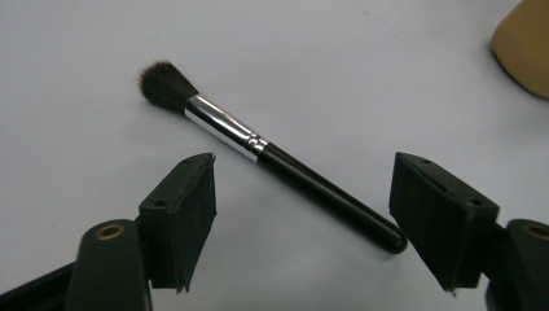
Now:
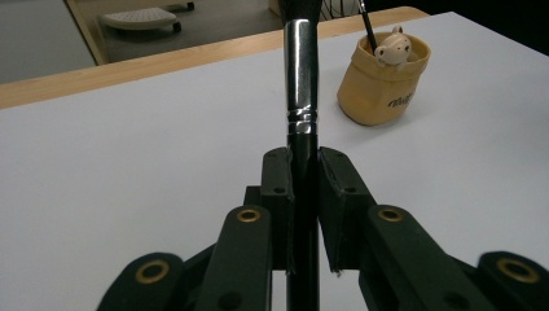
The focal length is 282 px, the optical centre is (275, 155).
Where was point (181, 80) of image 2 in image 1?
out of view
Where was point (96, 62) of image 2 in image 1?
out of view
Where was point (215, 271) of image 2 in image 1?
on the gripper
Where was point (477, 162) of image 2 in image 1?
out of view
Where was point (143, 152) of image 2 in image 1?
[127, 115]
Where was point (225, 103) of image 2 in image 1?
[280, 27]
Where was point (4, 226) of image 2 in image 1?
out of view
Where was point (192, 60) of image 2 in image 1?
out of view
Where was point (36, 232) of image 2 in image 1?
out of view
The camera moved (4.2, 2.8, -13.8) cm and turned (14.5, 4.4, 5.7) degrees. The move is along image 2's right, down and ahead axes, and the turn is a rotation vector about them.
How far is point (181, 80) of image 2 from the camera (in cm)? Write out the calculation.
Same point in image 1: out of view, so can't triangulate
Depth by eye ≈ 36.9 cm
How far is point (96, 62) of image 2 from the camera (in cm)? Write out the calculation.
Same point in image 1: out of view, so can't triangulate
Depth by eye ≈ 127.5 cm
